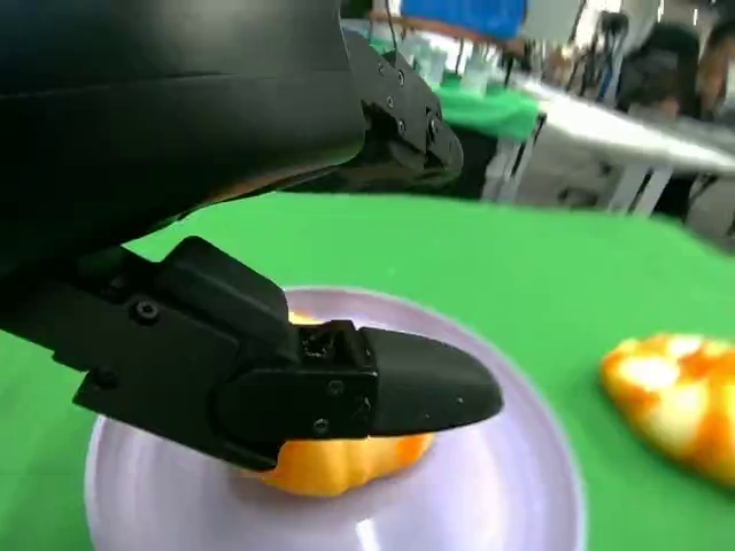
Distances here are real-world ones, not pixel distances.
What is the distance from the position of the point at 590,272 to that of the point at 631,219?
0.241m

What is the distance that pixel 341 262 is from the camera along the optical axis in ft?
1.197

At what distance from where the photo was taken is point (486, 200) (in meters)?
0.915

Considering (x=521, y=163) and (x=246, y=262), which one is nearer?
(x=246, y=262)

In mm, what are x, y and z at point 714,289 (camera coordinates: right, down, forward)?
(348, 13, 456)

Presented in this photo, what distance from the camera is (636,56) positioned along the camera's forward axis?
268.3cm

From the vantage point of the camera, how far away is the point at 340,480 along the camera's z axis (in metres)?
0.170

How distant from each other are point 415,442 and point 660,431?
139 mm

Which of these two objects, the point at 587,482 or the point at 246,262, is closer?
the point at 587,482

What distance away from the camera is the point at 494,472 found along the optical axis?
0.664ft

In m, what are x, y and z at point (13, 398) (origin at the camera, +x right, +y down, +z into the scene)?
(-0.159, 0.054, 0.197)

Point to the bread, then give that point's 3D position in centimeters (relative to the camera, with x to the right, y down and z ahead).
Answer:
[333,465], at (-1.5, 7.1, 16.8)

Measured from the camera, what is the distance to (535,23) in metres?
1.065

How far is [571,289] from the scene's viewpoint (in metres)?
0.394

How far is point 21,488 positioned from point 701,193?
3665 millimetres

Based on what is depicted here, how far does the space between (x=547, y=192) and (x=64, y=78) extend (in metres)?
3.260

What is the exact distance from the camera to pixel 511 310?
0.345 m

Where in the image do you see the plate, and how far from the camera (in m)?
(505, 482), 0.198 m

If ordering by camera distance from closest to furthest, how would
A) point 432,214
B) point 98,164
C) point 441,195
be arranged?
point 98,164 < point 432,214 < point 441,195
